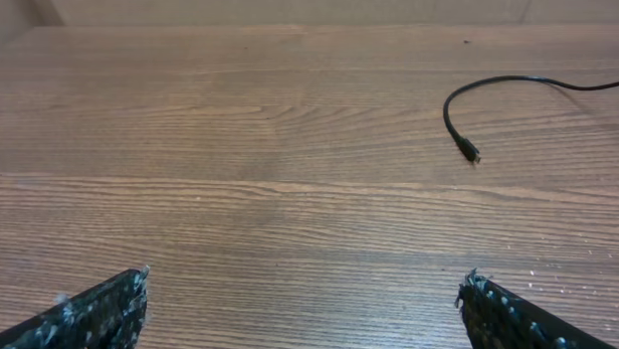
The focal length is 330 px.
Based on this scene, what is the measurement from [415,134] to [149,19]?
20.45 inches

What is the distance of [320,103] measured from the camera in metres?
0.391

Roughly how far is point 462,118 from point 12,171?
1.551 feet

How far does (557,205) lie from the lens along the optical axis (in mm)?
274

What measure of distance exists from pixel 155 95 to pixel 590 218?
0.473 metres

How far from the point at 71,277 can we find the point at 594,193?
43.2 centimetres

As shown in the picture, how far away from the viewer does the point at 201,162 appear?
1.063 feet

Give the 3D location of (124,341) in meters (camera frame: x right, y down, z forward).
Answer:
(-0.048, 0.043, 0.084)

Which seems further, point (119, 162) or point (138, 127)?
point (138, 127)

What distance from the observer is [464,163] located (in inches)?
12.29

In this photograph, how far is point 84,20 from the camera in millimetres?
589

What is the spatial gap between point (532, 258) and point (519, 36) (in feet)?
1.342

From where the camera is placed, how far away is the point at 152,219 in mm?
276

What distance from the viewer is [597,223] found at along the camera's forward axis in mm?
260

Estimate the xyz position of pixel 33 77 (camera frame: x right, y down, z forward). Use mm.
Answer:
(-393, -138, 459)

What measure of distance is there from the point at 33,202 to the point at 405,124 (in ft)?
1.215

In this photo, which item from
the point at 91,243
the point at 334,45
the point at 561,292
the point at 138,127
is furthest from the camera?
the point at 334,45

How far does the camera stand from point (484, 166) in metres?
0.309

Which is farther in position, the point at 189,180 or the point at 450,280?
the point at 189,180

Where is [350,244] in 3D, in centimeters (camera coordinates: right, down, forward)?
(3.2, 5.5, 25.4)

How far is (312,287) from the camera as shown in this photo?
0.231 metres

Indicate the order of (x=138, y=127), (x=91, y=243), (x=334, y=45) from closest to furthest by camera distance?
(x=91, y=243) → (x=138, y=127) → (x=334, y=45)

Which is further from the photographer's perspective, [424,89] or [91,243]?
[424,89]
